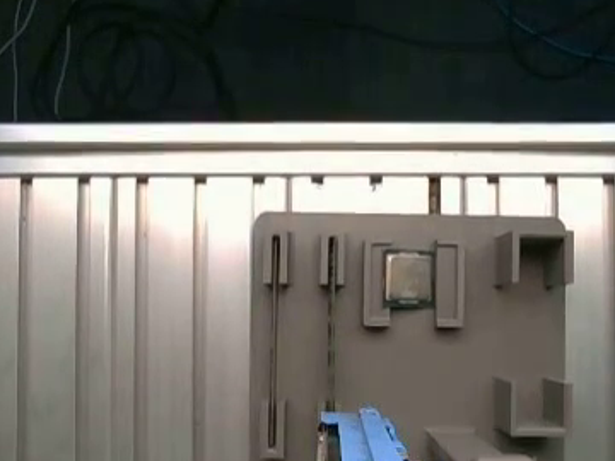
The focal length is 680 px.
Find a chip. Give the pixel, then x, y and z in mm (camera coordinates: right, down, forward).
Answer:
[407,279], at (65, 32, 437)

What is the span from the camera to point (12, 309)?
1.507 feet

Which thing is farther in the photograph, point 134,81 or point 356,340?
point 134,81

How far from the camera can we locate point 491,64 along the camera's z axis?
4.303 ft

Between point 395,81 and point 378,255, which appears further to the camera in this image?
point 395,81

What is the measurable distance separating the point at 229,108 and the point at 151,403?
93.5 centimetres

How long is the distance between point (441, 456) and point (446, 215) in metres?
0.157

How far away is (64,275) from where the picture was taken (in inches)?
18.16

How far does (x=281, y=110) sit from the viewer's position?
4.303 feet

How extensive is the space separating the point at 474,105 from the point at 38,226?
100.2cm

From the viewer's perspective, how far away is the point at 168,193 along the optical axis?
1.531ft

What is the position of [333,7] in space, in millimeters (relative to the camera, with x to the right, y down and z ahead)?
(51, -421, 1331)

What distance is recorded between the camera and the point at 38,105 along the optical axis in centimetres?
133.4

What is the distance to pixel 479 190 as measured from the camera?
1.508 feet

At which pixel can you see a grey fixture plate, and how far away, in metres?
(294,326), 0.442 metres

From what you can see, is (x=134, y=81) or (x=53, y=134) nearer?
(x=53, y=134)

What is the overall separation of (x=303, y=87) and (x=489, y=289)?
93.3 cm

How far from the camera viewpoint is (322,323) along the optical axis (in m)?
0.442

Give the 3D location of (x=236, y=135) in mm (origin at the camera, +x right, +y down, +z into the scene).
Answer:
(-48, -63, 469)
